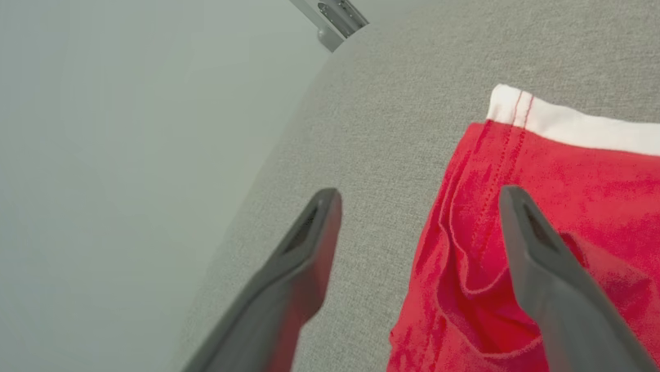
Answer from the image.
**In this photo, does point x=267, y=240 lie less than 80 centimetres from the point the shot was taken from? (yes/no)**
Yes.

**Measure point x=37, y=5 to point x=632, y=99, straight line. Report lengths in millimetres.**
Close to 808 millimetres.

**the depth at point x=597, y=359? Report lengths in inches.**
Roughly 2 inches from the viewpoint.

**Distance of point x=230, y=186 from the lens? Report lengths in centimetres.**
Roughly 86 centimetres from the viewpoint.

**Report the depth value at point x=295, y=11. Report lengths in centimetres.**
About 93 centimetres from the camera.

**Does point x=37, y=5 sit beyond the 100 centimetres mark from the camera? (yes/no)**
No.

